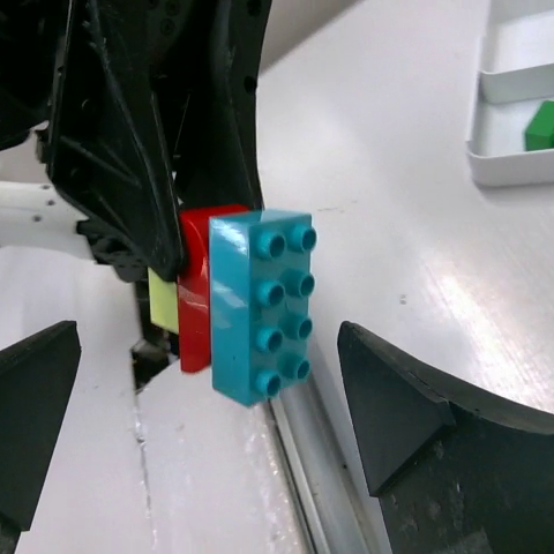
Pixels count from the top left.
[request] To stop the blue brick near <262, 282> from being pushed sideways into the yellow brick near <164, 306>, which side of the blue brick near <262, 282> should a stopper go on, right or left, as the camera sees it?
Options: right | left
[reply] left
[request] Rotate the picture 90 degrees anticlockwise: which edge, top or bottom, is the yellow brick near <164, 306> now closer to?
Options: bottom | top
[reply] bottom
